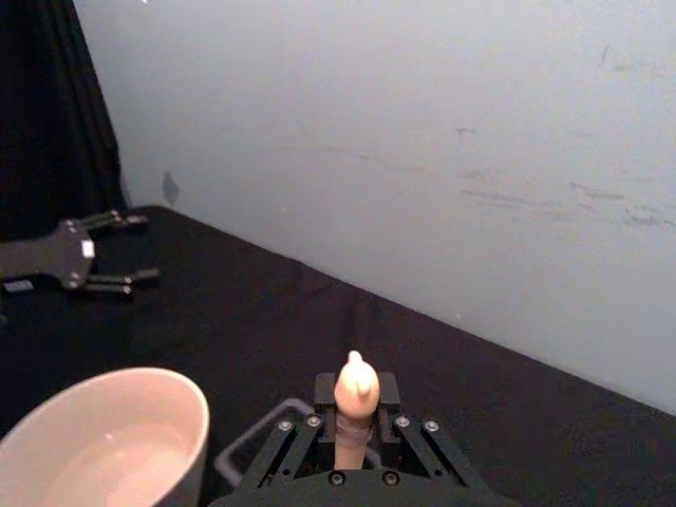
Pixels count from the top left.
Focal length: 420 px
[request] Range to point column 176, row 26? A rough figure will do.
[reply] 0.62 m
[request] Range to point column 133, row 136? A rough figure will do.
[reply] 0.85 m
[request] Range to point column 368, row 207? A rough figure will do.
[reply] 0.51 m
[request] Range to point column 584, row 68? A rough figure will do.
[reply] 0.31 m
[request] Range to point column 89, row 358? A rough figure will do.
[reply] 0.44 m
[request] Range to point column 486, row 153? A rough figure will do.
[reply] 0.39 m
